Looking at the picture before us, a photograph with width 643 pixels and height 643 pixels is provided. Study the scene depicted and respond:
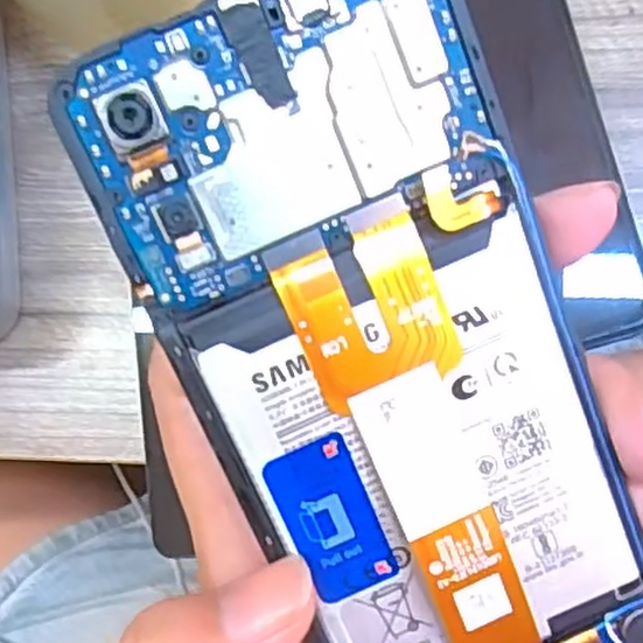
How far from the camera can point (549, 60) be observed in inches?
10.71

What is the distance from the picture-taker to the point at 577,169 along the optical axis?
26.4cm

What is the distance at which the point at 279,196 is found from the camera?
0.493 ft

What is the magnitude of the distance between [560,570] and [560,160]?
141mm

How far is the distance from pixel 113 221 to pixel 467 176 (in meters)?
0.065

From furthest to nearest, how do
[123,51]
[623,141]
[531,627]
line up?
[623,141]
[531,627]
[123,51]

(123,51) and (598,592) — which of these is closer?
(123,51)

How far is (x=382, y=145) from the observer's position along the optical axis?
151 mm

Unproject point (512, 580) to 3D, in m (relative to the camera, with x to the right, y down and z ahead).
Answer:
(0.039, 0.053, 0.165)

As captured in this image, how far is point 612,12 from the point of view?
0.923ft

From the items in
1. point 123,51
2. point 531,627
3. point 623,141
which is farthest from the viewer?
point 623,141

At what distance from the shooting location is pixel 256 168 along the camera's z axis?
148mm

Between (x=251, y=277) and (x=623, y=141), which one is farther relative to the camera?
(x=623, y=141)

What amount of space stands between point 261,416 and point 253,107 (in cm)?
5.6

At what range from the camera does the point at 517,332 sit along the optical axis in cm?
16.1

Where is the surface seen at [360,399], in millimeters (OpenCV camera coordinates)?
(7, 15, 157)

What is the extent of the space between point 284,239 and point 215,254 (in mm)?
13

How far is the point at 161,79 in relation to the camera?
0.143m

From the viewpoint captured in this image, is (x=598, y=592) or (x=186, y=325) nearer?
(x=186, y=325)

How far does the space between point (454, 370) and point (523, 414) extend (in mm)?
18

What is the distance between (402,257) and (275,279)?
0.078ft

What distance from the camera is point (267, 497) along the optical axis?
0.159 meters

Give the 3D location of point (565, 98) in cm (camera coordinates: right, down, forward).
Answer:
(7.8, -7.1, 27.0)
